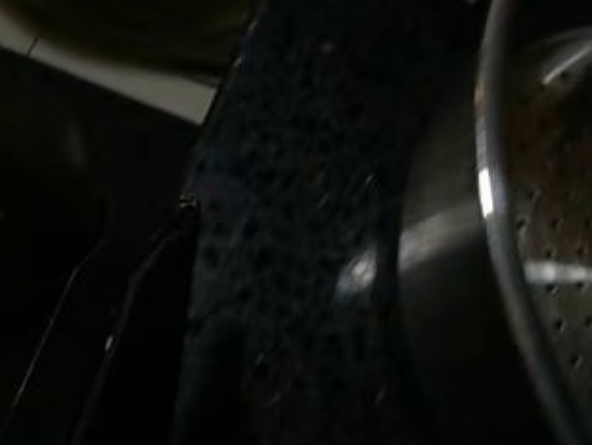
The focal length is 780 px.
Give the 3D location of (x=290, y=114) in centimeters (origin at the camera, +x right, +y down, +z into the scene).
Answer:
(-0.1, -2.5, 17.6)

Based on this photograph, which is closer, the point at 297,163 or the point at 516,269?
the point at 516,269

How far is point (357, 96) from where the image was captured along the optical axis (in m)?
0.185

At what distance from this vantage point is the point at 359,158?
0.592 ft

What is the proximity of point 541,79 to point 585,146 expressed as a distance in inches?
0.80

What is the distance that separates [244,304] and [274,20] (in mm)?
66

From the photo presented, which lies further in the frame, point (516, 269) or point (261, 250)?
point (261, 250)

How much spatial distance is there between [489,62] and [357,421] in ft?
0.259

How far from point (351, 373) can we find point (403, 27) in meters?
0.088

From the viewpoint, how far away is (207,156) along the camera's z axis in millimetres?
163

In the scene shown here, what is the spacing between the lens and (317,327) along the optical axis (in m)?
0.163

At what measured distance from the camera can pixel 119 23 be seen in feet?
2.991

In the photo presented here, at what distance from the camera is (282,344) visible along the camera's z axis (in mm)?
161

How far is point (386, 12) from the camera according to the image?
194 millimetres

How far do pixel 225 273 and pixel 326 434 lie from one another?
37 millimetres

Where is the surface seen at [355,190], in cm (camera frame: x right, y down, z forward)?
(1.4, -0.7, 17.7)

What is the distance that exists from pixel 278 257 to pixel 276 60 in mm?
46

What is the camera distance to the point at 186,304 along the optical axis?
111 mm

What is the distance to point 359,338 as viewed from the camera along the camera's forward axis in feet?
0.537

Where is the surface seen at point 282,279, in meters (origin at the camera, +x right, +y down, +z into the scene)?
(-0.003, 0.011, 0.165)
